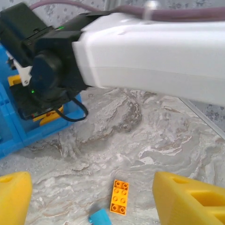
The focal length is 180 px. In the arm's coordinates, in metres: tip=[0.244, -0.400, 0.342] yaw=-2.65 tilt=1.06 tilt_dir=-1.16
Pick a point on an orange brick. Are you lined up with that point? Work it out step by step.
Orange brick: pixel (119, 196)
Going straight down, the gripper lands at: (68, 224)
Gap right in the image ~ 0.101 m
Gap up in the image ~ 0.050 m
Image right, in the arm's axes = (cos(yaw), sin(yaw)) = (cos(-2.65), sin(-2.65)) = (-0.882, -0.472)
Image up, in the arm's axes = (-sin(yaw), cos(yaw)) = (0.472, -0.882)
Move = gap right * image right + gap up * image up = 0.101 * (-0.882, -0.472) + 0.050 * (0.472, -0.882) = (-0.065, -0.092) m
New position = tip + move = (0.244, -0.400) + (-0.065, -0.092) = (0.179, -0.492) m
Length of the move = sqrt((-0.065)**2 + (-0.092)**2) = 0.113 m
Lined up (within 0.02 m)? 0.113 >= 0.02, so no
